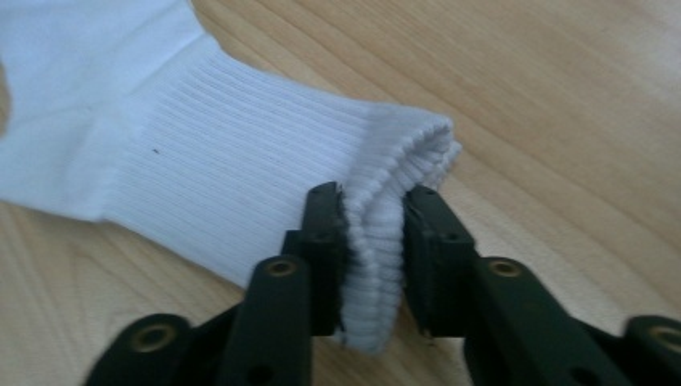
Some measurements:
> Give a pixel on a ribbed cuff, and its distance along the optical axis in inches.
x=378, y=258, 3.5 inches
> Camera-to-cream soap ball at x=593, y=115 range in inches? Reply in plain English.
The camera can't see the cream soap ball from here.
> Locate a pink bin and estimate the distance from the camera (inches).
I can't answer that: there isn't a pink bin in the photo.
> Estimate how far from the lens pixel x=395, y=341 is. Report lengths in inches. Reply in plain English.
The camera is 3.6 inches from pixel x=395, y=341.
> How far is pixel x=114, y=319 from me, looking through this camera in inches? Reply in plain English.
4.6 inches, roughly.
